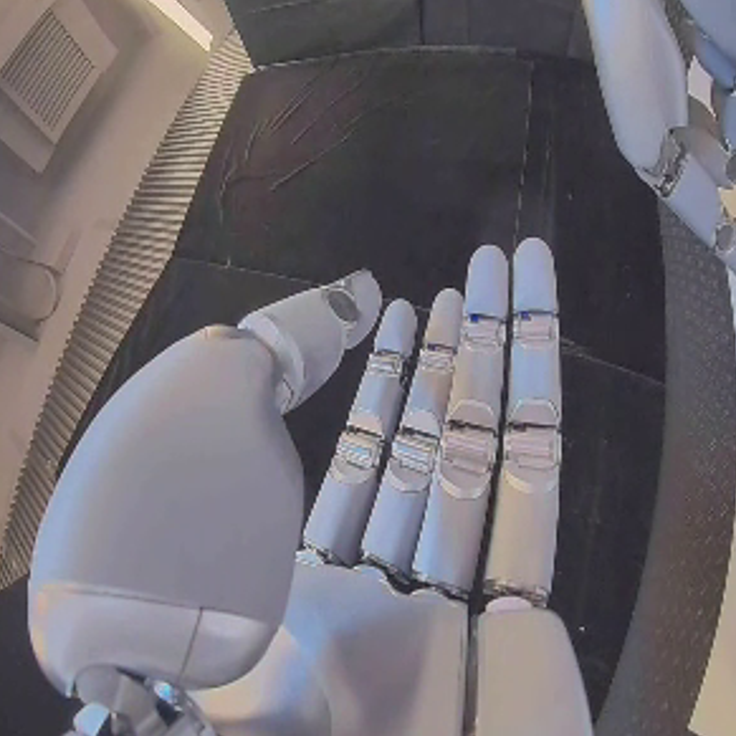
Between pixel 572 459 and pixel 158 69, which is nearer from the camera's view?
pixel 572 459

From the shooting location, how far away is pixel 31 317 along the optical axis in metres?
1.138

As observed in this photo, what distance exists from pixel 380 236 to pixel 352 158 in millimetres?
261

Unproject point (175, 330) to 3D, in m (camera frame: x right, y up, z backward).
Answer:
(-0.582, 0.095, -0.930)

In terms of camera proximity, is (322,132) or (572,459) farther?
(322,132)

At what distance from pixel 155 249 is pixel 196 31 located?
111.7 centimetres

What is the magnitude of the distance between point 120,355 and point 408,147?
1081 millimetres

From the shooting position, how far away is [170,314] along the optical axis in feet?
3.159

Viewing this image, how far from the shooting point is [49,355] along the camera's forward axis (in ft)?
3.885

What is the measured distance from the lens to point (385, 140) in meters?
0.936

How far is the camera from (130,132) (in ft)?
4.808

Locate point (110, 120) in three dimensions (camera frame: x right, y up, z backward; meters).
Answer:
(-1.409, 1.172, -1.382)

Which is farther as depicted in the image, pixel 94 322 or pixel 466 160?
pixel 94 322

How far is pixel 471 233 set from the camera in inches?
30.87

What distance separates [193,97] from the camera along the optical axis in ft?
4.947

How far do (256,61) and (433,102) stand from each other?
872mm

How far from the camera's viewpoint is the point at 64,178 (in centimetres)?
122.7
